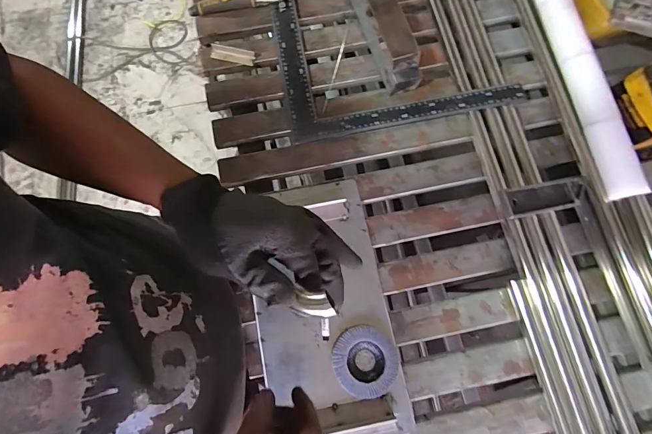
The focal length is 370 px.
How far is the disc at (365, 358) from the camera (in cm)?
55.1
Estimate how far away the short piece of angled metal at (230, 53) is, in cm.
70.1
